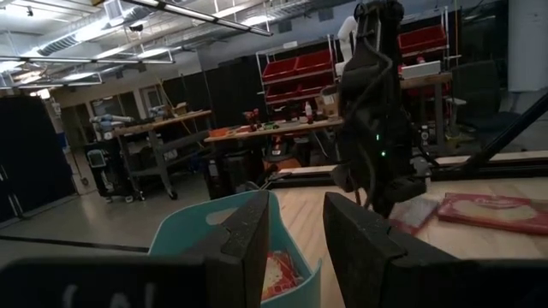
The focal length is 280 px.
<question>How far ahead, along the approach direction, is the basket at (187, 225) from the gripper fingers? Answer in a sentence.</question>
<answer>The basket at (187, 225) is 28.7 cm ahead.</answer>
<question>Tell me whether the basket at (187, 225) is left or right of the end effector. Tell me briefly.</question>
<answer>Left.</answer>
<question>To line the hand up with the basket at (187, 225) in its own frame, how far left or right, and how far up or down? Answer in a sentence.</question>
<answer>Shift 15.5 cm left and 20.3 cm down.</answer>
